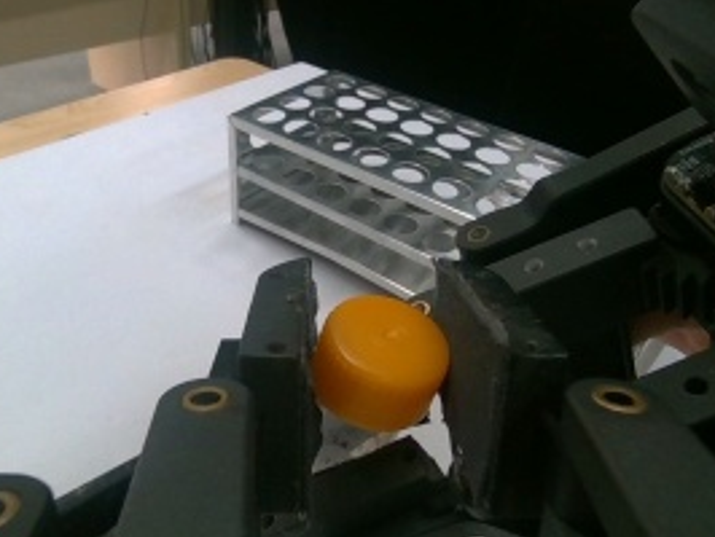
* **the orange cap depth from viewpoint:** 9 cm
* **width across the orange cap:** 2 cm
